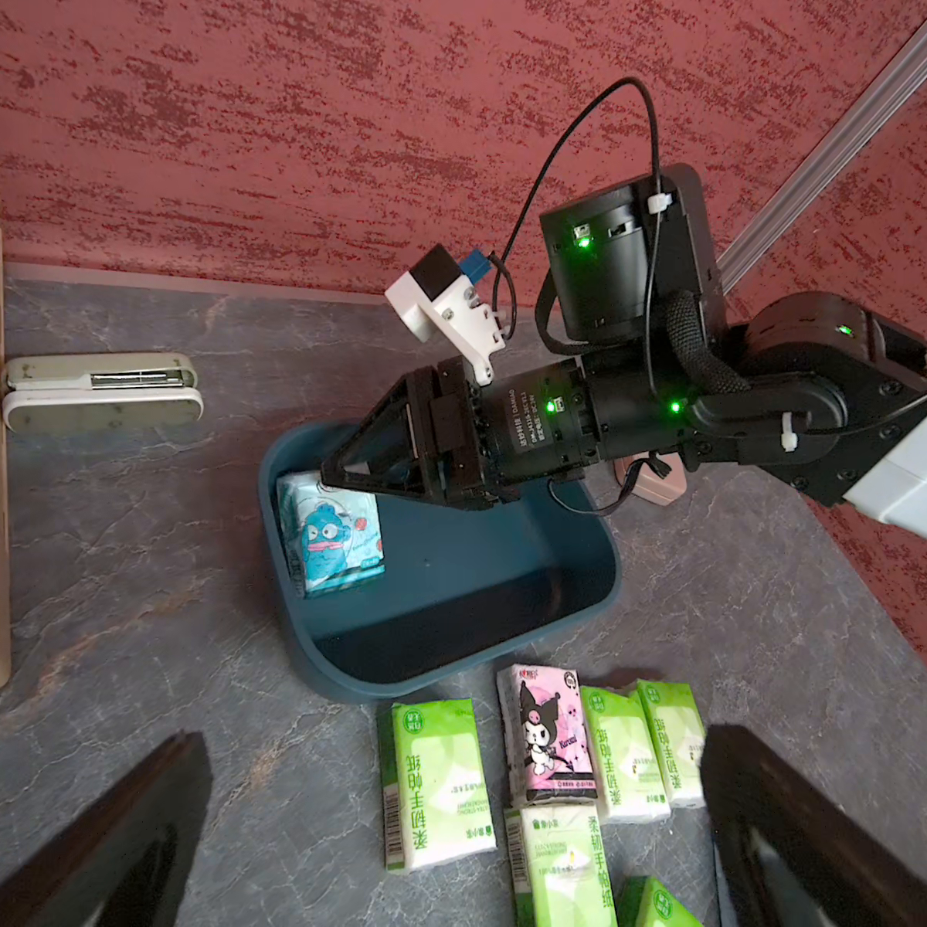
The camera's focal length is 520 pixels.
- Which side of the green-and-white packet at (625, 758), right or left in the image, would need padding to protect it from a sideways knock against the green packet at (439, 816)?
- Left.
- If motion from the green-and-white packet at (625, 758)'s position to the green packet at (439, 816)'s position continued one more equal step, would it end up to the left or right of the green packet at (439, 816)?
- Left.
